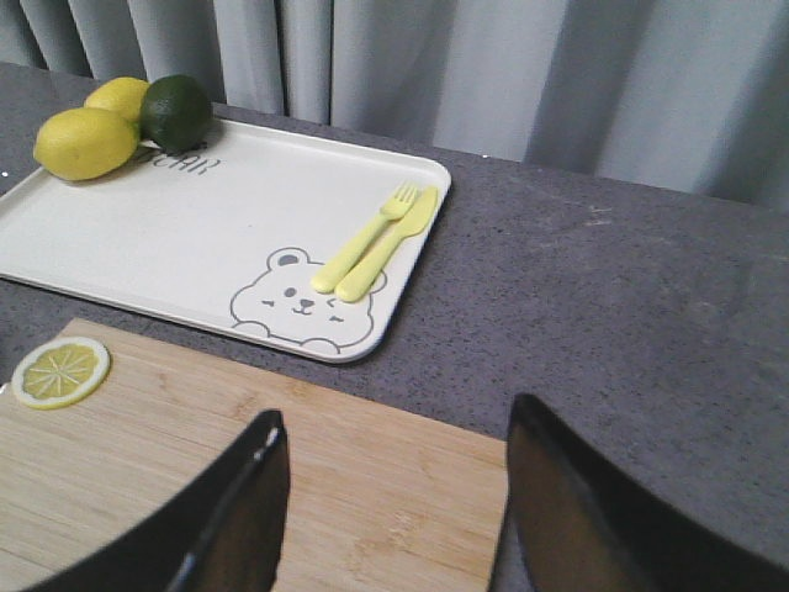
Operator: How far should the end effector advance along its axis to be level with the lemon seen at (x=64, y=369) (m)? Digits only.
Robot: 0.256
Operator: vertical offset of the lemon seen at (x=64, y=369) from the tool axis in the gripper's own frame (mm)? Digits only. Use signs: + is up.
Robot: -123
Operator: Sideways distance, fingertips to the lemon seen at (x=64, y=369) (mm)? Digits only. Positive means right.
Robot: -219
